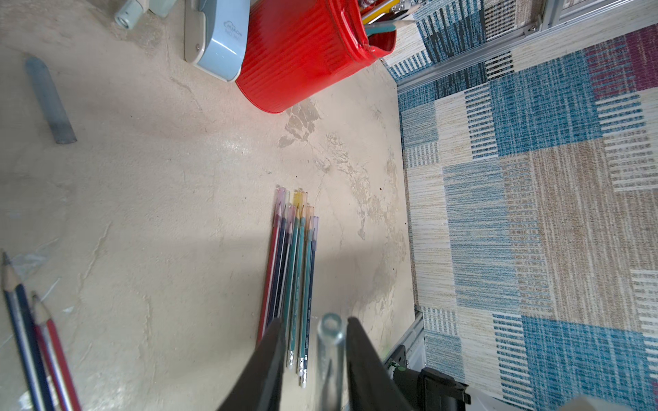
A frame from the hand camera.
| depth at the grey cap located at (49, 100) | 138 millimeters. |
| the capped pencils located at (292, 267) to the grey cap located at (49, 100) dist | 236 millimeters. |
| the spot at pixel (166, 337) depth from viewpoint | 176 millimeters. |
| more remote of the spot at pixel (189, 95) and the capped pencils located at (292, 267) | The capped pencils located at (292, 267). |
